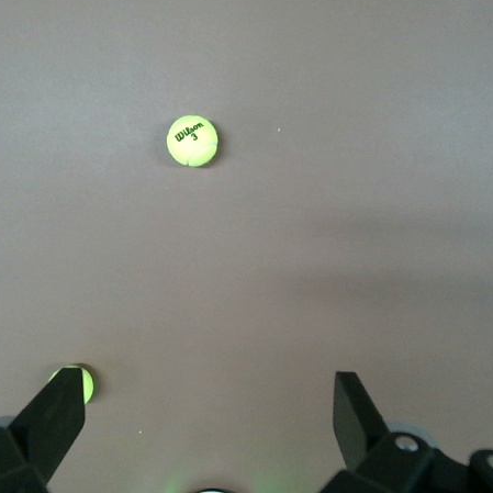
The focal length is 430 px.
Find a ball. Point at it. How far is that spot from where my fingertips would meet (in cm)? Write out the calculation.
Where the fingertips would meet: at (209, 395), depth ~ 16.4 cm
Ball: at (192, 136), depth ~ 56.1 cm
Forward = object depth - fingertip depth = 56.1 - 16.4 = 39.7 cm
Right of the fingertips ~ -4.7 cm
Down from the fingertips ~ -19.1 cm
Total distance = sqrt(forward**2 + right**2 + down**2) = sqrt(39.7**2 + (-4.7)**2 + (-19.1)**2) = 44.3 cm
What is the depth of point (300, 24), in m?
0.59
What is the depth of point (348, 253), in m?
0.64
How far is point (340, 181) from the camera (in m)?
0.63
